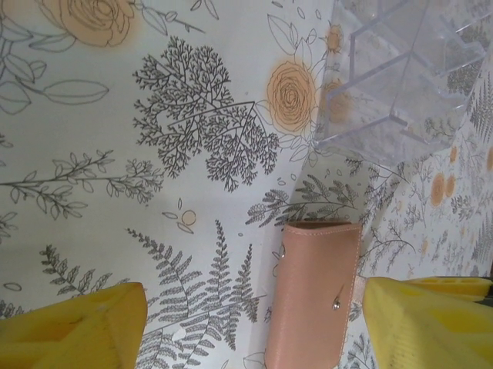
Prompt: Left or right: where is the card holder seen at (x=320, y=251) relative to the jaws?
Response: right

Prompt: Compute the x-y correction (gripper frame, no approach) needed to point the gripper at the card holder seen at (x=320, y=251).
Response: right 4.0 centimetres / down 3.9 centimetres

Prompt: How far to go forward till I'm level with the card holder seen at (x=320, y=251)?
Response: 7.0 centimetres

